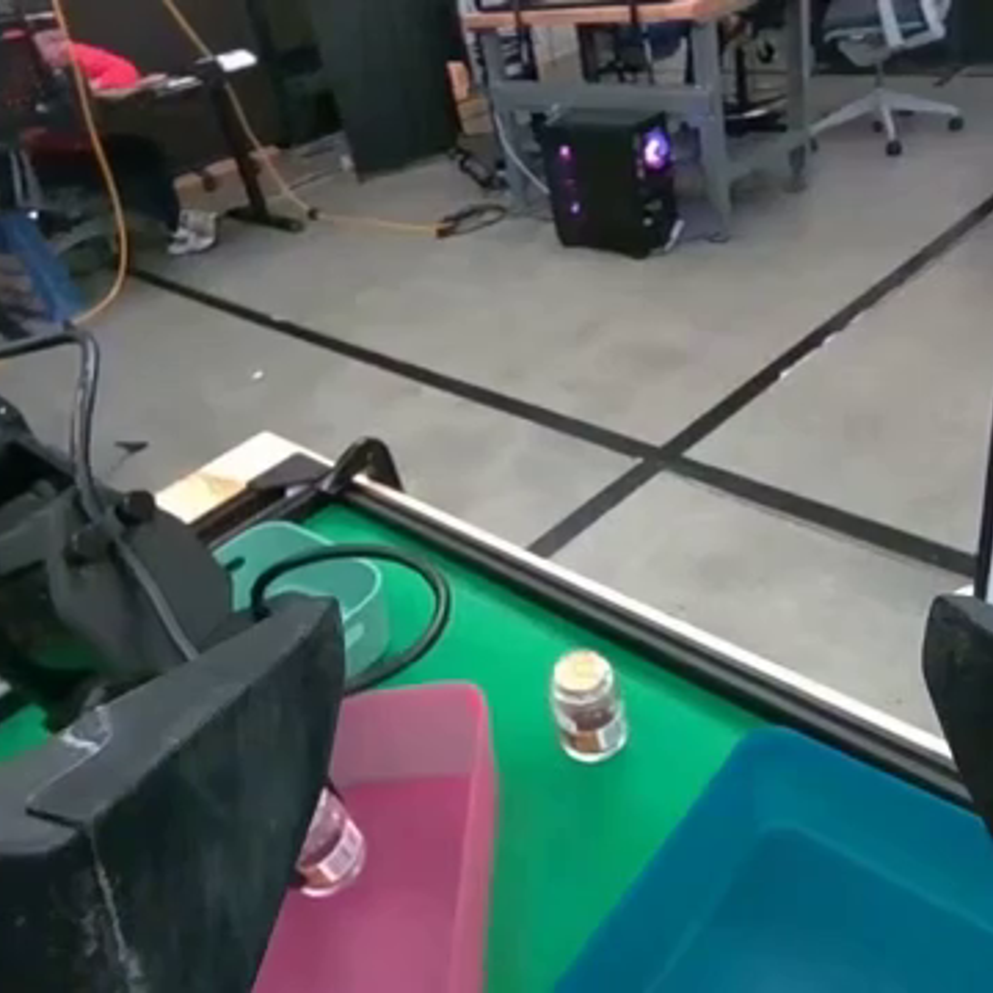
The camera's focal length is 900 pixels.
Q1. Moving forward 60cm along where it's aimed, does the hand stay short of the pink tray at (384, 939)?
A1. no

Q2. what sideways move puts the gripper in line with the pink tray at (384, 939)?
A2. For the fingers to line up with the pink tray at (384, 939), the hand should shift 10.8cm left.

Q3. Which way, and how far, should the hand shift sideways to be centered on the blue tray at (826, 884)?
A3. Taken left-right from the claw, the blue tray at (826, 884) is located 11.6cm right.

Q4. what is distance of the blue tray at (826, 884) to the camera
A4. In this image, the depth of the blue tray at (826, 884) is roughly 44.7cm.

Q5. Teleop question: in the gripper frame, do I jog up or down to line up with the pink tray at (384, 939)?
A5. To aim directly at the pink tray at (384, 939), the end effector must shift, in its own frame, down.

